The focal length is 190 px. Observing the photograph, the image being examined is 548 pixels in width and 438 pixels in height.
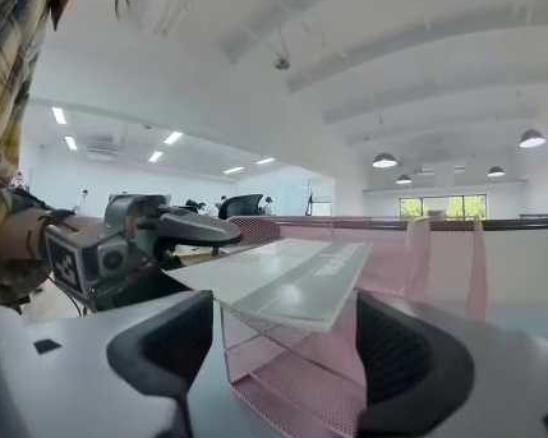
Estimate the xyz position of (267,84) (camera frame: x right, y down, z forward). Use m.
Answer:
(-0.143, -2.541, 3.156)

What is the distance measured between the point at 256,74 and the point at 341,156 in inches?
126.74

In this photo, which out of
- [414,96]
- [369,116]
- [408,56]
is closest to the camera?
[408,56]

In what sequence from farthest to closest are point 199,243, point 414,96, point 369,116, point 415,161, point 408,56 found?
point 415,161 > point 369,116 > point 414,96 > point 408,56 > point 199,243

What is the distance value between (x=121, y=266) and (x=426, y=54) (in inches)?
159.12

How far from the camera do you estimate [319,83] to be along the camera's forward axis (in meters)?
3.107

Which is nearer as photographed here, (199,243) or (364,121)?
(199,243)

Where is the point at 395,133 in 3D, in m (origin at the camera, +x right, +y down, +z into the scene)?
(3.077, -2.129, 4.065)

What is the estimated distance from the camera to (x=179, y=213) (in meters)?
0.188

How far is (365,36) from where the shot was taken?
1.899m

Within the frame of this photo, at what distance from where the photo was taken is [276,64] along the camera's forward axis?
1.857 metres

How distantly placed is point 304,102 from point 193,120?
250.4 centimetres

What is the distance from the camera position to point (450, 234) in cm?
46.3

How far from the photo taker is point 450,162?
422.7cm

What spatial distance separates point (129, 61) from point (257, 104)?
7.313 ft

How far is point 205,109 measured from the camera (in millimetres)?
2680

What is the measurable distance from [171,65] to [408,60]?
378.3 cm

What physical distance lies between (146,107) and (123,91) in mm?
425

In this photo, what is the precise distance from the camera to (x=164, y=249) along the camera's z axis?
19.4 cm

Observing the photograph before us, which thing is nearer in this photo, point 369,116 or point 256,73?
point 256,73

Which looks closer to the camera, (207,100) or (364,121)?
(207,100)

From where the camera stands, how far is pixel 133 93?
205.4 centimetres

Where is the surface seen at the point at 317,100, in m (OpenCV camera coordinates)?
(0.939, -2.587, 3.674)
